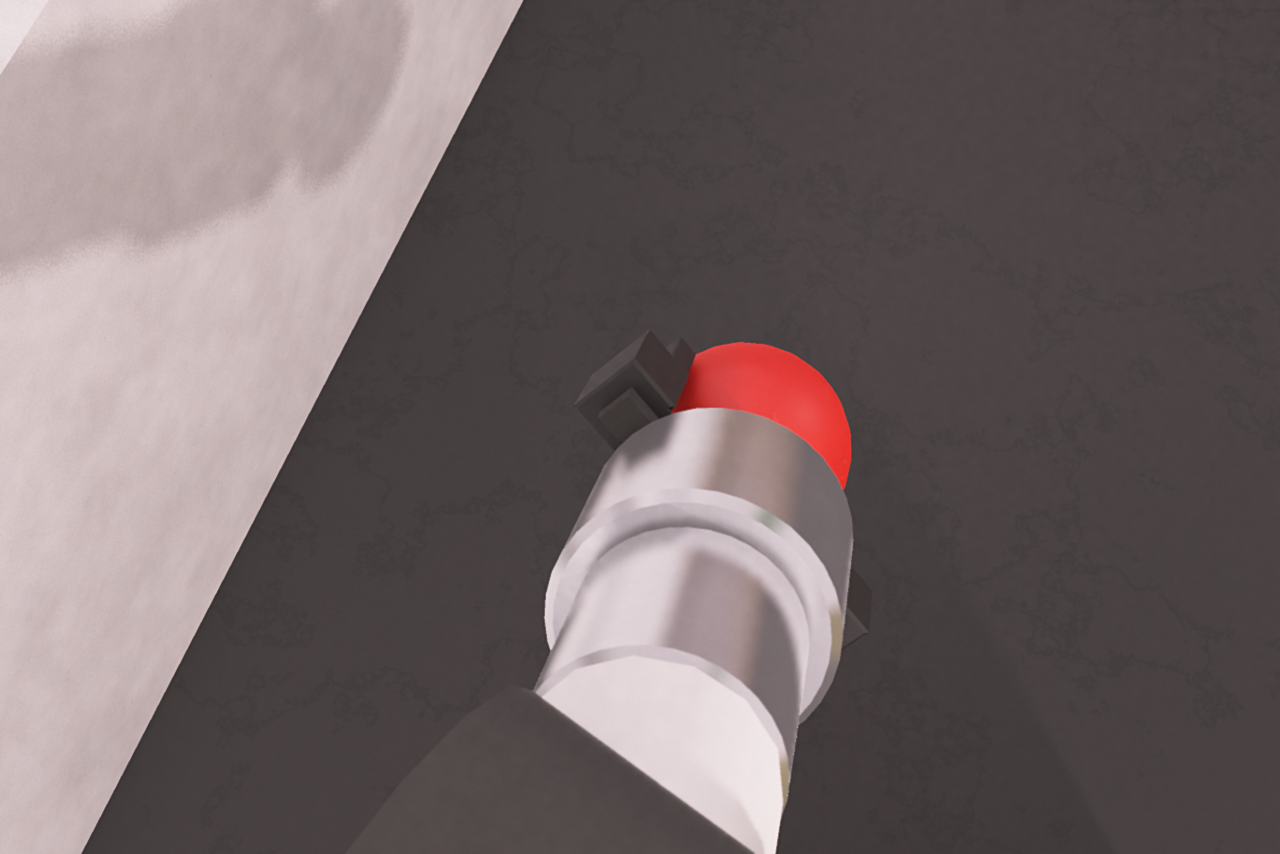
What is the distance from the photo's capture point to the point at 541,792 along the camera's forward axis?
0.27 meters

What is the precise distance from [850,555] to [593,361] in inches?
17.79

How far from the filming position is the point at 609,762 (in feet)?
0.94

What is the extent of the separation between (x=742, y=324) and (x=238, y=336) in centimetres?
27.1

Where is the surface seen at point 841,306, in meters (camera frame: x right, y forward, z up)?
(0.107, 0.901, 0.064)

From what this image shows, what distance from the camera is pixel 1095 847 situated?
2.592 ft

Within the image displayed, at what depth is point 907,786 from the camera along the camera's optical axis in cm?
80.2

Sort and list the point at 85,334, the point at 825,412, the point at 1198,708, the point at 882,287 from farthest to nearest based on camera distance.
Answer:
the point at 882,287, the point at 1198,708, the point at 85,334, the point at 825,412

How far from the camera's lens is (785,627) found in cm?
38.4

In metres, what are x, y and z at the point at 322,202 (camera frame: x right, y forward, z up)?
(-0.149, 0.800, 0.106)

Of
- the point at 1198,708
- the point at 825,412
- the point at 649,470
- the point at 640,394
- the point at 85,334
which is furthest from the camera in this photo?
the point at 1198,708

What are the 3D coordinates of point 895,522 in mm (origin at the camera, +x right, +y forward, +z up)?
(128, 854, -48)

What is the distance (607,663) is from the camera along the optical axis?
346mm

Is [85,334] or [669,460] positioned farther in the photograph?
[85,334]

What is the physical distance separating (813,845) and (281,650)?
27.3 centimetres

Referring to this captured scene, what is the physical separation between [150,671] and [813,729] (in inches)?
12.40

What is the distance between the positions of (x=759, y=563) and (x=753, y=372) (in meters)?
0.12

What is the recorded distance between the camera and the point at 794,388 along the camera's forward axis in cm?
50.7

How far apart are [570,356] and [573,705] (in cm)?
56.8

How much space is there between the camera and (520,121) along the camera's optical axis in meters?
0.95

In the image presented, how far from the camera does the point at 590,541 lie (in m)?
0.41

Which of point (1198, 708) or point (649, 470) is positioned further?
point (1198, 708)
